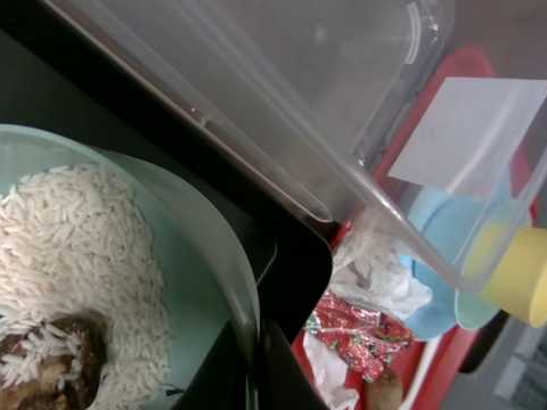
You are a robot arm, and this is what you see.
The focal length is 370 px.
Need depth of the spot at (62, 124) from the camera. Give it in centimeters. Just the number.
15
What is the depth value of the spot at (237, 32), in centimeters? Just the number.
18
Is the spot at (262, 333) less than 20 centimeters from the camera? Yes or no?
yes
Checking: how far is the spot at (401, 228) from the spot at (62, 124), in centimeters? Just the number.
14
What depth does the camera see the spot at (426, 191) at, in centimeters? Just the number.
22
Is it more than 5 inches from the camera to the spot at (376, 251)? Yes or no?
yes
